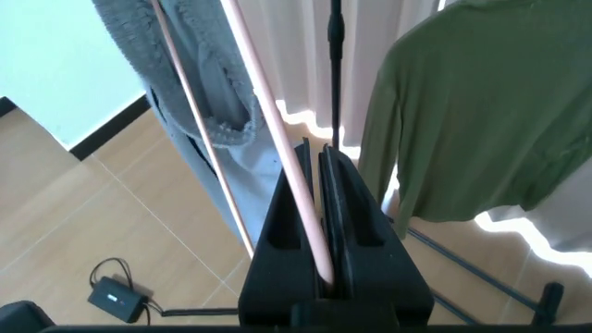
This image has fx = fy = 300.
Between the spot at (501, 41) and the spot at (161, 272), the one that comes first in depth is the spot at (501, 41).
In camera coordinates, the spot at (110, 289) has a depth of 1.1 meters.
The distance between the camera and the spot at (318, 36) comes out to 0.9 meters.
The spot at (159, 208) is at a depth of 1.4 meters.
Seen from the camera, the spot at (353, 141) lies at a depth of 1.3 meters.
